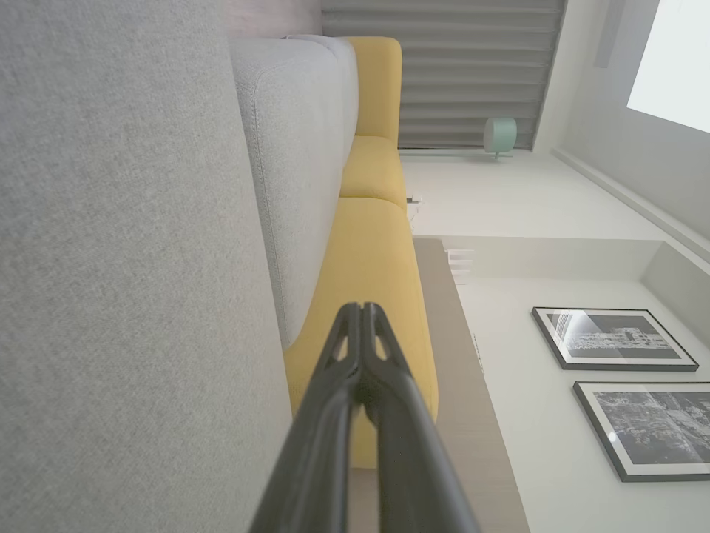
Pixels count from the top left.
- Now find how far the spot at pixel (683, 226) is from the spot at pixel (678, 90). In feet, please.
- About 3 ft
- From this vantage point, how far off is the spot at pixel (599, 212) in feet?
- About 8 ft
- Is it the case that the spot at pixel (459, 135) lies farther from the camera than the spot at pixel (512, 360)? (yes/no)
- Yes
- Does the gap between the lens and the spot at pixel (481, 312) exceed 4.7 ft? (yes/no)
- Yes
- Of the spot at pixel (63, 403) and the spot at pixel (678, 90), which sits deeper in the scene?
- The spot at pixel (678, 90)
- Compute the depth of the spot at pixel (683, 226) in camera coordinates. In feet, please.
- About 7 ft
